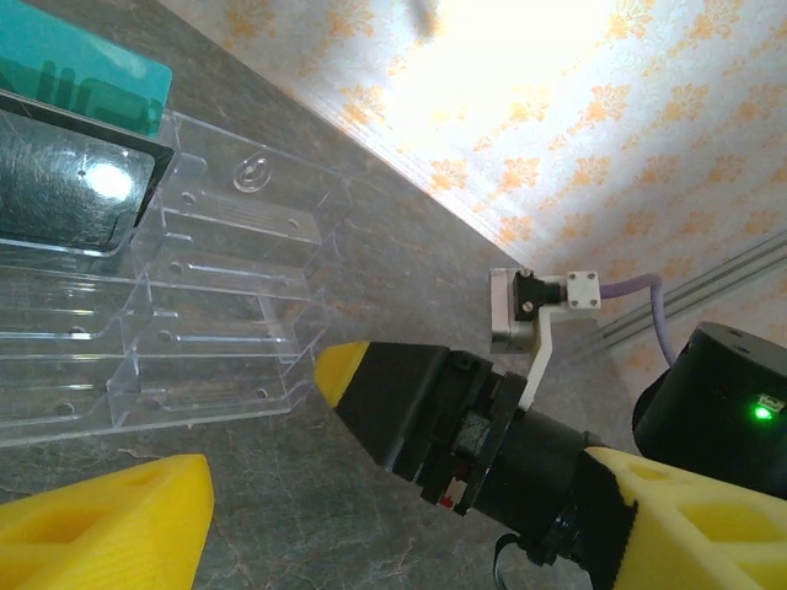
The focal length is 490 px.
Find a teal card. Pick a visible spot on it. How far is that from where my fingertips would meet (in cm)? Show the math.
Where the fingertips would meet: at (393, 475), depth ≈ 9.4 cm
Teal card: at (74, 74), depth ≈ 16.4 cm
Ahead = object depth - fingertip depth = 16.4 - 9.4 = 7.0 cm
Right of the fingertips ≈ -10.8 cm
Down from the fingertips ≈ -11.1 cm
Total distance = √(ahead² + right² + down²) = √(7.0² + (-10.8)² + (-11.1)²) = 17.0 cm
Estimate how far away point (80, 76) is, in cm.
16.5
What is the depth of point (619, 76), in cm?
54.2
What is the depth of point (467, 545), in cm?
33.2
